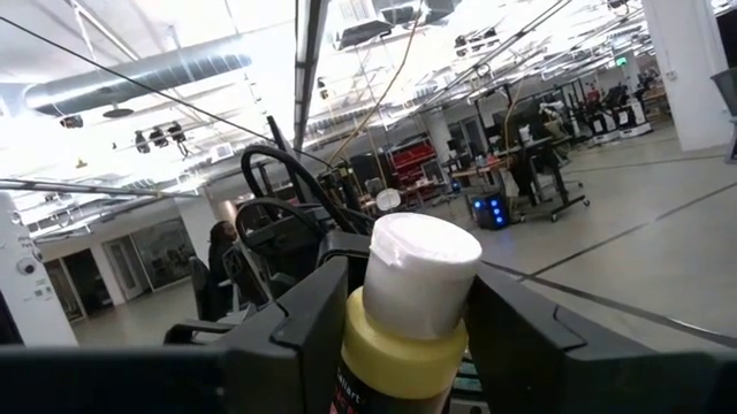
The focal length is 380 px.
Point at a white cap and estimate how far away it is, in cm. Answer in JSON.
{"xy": [426, 252], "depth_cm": 8.5}
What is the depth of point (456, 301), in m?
0.089
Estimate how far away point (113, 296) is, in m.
5.228
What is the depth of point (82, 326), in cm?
516.3
